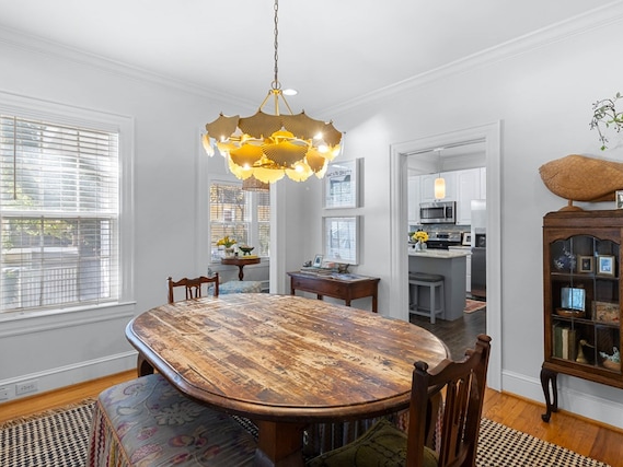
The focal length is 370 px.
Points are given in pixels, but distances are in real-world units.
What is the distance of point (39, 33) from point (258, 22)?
5.30 ft

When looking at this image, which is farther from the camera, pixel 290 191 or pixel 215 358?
pixel 290 191

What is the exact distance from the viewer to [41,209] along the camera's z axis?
9.23 ft

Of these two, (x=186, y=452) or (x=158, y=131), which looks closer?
(x=186, y=452)

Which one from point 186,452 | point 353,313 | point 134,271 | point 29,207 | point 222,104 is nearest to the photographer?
point 186,452

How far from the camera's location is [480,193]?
669 centimetres

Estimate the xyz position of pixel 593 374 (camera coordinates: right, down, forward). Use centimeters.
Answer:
(173, 87, 223)

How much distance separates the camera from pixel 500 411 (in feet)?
8.52

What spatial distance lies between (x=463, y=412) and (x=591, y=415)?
204cm

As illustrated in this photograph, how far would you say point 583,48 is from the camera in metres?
2.47

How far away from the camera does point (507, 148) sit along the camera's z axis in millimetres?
2818

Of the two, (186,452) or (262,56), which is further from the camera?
(262,56)

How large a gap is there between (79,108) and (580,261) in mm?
3848

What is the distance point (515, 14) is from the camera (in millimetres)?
2381

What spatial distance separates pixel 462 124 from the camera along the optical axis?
10.2ft

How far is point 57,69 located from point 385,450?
3433 millimetres

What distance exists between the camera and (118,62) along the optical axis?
3.09 metres

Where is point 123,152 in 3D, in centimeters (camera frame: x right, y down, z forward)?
(-165, -71, 321)

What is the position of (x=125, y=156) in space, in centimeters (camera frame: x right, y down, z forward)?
(-163, -67, 321)

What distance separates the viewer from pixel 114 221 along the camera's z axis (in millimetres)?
3189

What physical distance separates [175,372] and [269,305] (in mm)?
1104

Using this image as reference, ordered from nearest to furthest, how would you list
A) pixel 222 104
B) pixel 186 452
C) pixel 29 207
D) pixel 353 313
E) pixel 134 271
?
pixel 186 452, pixel 353 313, pixel 29 207, pixel 134 271, pixel 222 104

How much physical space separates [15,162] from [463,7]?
3.28 meters
